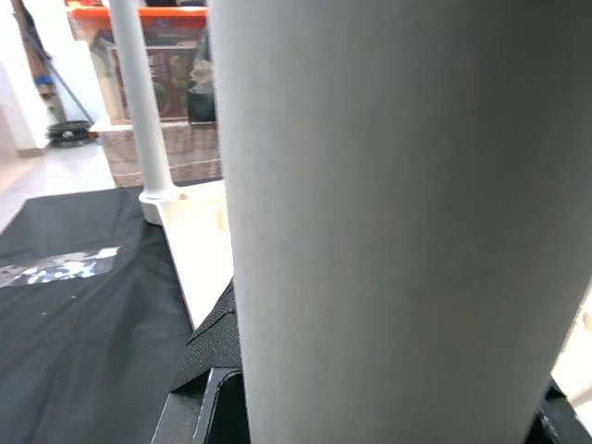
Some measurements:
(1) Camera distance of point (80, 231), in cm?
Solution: Approx. 49.1 cm
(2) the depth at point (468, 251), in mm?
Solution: Approx. 45 mm
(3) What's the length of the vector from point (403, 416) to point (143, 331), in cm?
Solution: Approx. 32.5 cm
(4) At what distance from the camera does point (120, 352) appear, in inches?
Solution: Approx. 12.3 in
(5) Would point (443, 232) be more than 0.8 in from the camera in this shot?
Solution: Yes
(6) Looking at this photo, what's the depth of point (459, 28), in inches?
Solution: Approx. 1.5 in
